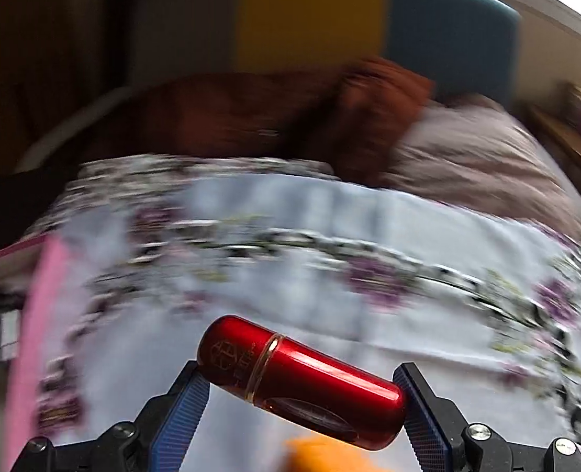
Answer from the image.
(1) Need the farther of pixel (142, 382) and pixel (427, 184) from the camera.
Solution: In this photo, of pixel (142, 382) and pixel (427, 184), the more distant one is pixel (427, 184).
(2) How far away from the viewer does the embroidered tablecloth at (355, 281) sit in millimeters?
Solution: The embroidered tablecloth at (355, 281) has a depth from the camera of 261 mm.
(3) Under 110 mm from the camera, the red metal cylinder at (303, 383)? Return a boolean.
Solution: true
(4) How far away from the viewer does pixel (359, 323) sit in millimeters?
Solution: The distance between the lens and pixel (359, 323) is 230 mm.
